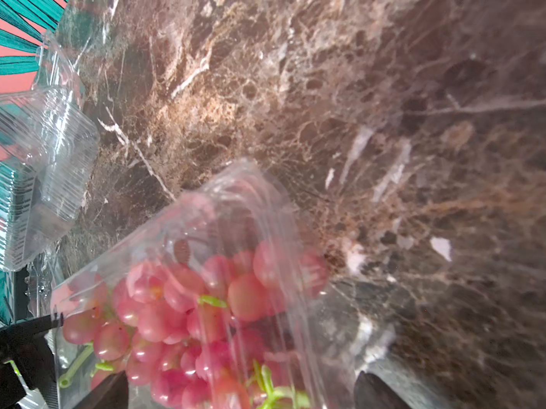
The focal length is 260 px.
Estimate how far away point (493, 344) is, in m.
0.09
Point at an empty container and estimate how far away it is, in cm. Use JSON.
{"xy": [9, 172], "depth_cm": 21.3}
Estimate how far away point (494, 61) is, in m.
0.08
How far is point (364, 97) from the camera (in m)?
0.11
